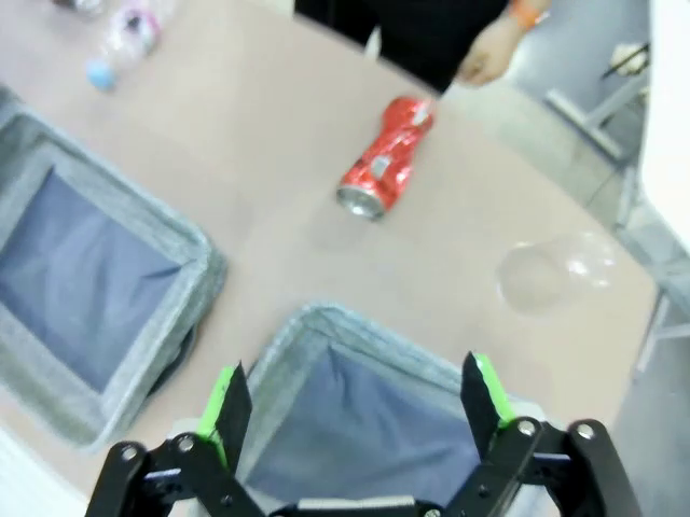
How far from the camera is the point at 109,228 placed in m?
0.343

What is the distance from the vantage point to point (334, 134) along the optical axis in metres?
0.397

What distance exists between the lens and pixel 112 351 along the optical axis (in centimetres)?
32.5

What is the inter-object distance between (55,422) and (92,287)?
13.8 centimetres

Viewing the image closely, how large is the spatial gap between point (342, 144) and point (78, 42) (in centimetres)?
39.6

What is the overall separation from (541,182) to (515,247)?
0.316 feet

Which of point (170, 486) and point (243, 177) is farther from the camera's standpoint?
point (243, 177)

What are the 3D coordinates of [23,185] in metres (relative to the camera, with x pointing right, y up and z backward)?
(-0.354, 0.092, -0.324)

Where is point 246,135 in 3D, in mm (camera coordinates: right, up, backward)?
(-101, 138, -384)

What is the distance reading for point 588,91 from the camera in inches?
63.25

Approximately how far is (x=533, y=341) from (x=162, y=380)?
0.380 m

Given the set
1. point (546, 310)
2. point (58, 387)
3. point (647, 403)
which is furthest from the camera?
point (647, 403)

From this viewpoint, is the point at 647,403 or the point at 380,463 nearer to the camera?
the point at 380,463

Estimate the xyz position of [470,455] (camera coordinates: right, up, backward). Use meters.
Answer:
(0.127, -0.187, -0.350)

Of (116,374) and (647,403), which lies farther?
(647,403)

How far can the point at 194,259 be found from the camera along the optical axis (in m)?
0.344

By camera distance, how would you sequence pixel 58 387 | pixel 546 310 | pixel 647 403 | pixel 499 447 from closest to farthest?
pixel 499 447 < pixel 58 387 < pixel 546 310 < pixel 647 403

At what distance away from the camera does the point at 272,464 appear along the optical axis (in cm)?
32.7

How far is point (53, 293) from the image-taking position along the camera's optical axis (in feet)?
1.064

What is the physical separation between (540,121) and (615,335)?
144.0 centimetres

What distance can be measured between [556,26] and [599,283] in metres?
2.063

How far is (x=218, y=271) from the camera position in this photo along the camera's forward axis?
1.084ft

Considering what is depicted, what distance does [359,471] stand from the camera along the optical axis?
337 millimetres
